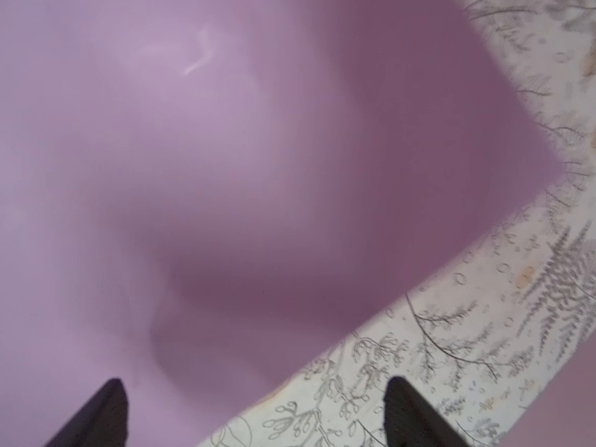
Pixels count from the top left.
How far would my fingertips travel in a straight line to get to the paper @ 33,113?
Around 0.091 metres
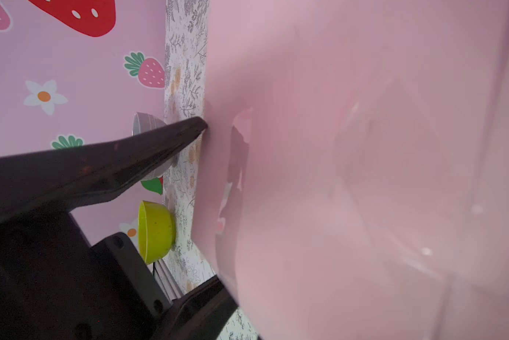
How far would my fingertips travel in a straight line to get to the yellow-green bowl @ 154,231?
Around 0.415 metres
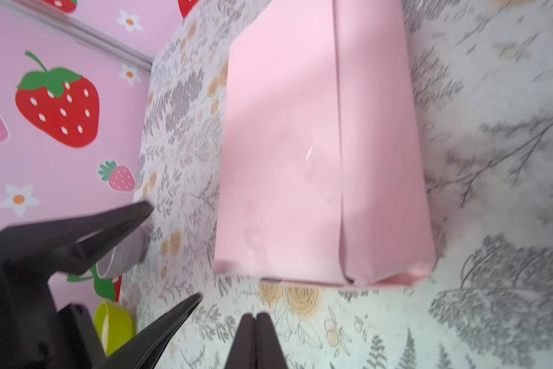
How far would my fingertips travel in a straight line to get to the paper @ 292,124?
Around 0.113 metres
